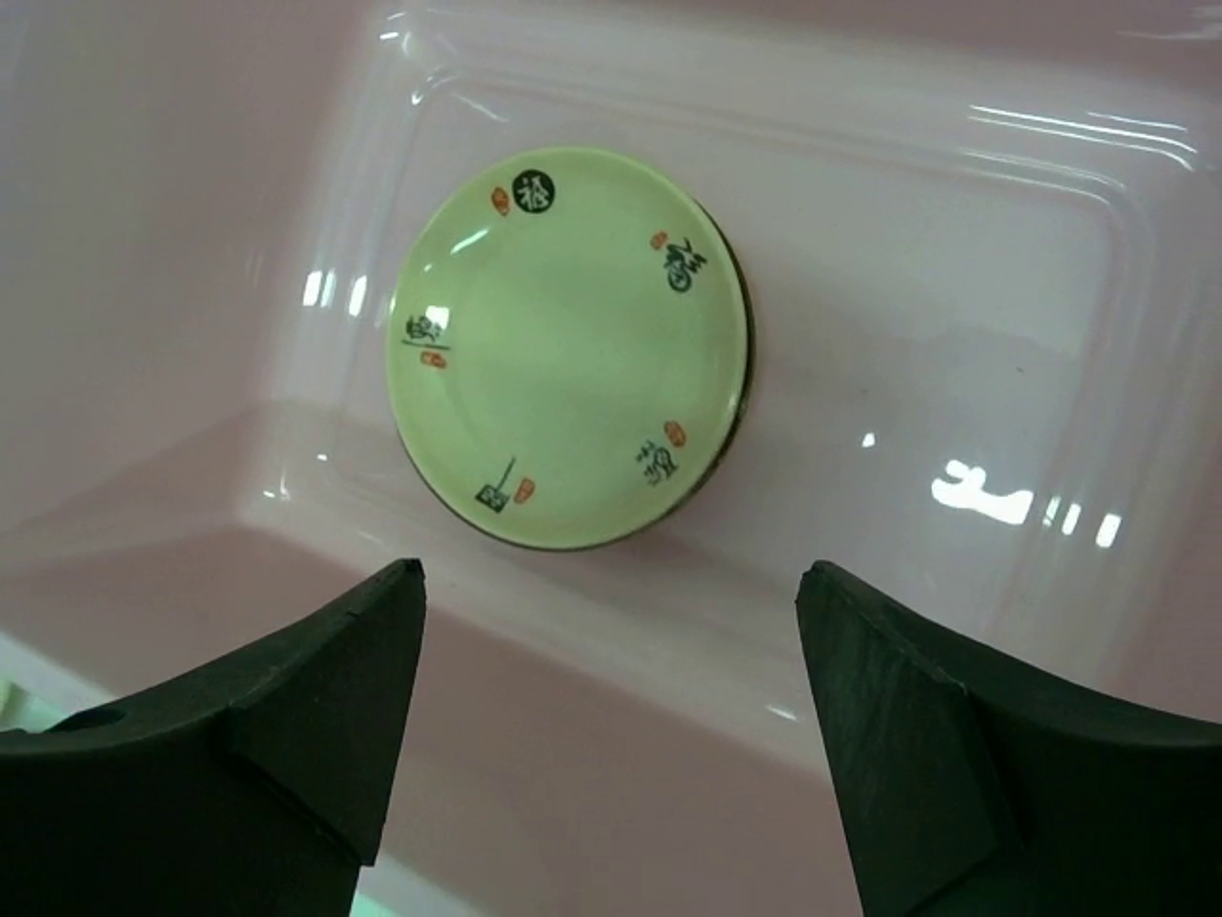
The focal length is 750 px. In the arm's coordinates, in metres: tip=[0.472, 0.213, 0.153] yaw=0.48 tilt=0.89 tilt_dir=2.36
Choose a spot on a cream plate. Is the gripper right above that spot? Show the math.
Cream plate: at (569, 339)
Going straight down, the gripper lands at: (754, 514)
Error right in the picture ≈ -0.068 m
Error up in the picture ≈ 0.069 m
Picture right, in the arm's axes = (cos(yaw), sin(yaw)) = (cos(0.48), sin(0.48)) = (0.887, 0.462)
Picture up, in the arm's axes = (-sin(yaw), cos(yaw)) = (-0.462, 0.887)
Move = error right · picture right + error up · picture up = -0.068 · (0.887, 0.462) + 0.069 · (-0.462, 0.887) = (-0.092, 0.030) m
New position = tip + move = (0.472, 0.213) + (-0.092, 0.030) = (0.380, 0.243) m
Distance to move = √((-0.092)² + 0.030²) = 0.097 m
Lined up (within 0.02 m)? 0.097 ≥ 0.02, so no
